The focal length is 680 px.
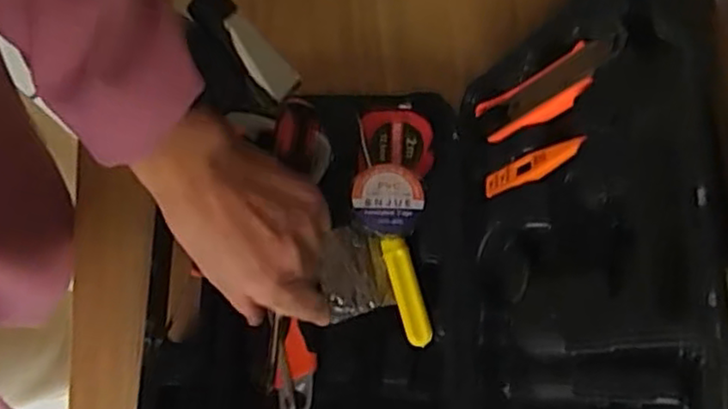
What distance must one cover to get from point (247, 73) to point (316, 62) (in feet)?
0.684

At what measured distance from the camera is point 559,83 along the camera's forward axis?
397 mm

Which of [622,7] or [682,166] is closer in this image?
[682,166]

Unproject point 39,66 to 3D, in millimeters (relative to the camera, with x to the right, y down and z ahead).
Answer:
(-165, -70, 351)

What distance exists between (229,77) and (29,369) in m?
0.511

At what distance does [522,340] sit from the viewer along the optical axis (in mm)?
410

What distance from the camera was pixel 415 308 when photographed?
0.469m

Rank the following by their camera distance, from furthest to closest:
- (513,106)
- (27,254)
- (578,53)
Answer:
(27,254)
(513,106)
(578,53)

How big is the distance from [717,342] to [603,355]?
7.8 cm

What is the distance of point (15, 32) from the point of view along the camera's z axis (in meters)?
0.357

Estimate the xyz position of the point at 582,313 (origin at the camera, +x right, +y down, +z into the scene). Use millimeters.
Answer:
(115, 57, 354)

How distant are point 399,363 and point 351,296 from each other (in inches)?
2.28

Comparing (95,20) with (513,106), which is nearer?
(95,20)

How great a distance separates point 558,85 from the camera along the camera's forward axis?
15.70 inches

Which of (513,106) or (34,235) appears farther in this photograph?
(34,235)

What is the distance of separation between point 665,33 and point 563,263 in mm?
147

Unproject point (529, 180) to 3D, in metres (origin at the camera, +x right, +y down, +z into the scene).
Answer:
(0.103, -0.015, 0.419)

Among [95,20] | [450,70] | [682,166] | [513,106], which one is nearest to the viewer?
[682,166]

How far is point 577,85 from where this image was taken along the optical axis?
0.381 metres

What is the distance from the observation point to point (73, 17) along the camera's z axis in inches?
13.36

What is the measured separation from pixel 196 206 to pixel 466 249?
18.9 centimetres

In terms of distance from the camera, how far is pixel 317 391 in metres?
0.465

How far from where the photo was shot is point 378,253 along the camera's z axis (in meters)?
0.479
